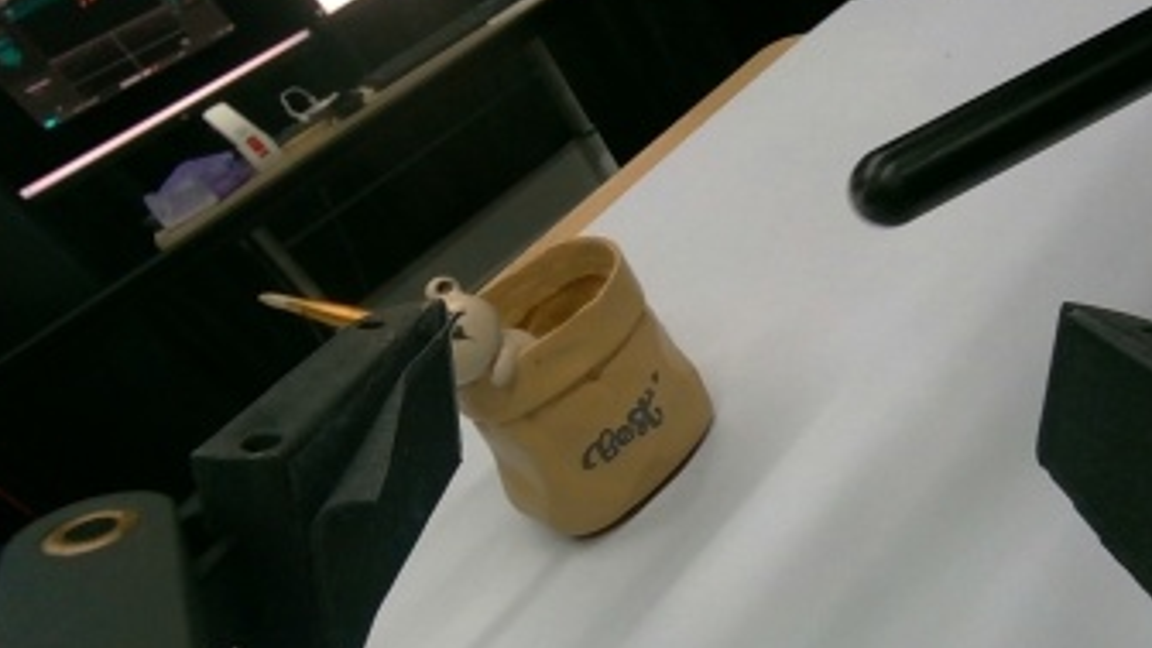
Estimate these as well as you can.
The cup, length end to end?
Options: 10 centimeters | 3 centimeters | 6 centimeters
10 centimeters
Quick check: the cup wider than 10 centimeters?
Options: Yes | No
No
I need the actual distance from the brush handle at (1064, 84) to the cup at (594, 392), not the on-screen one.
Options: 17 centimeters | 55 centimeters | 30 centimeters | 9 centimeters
17 centimeters
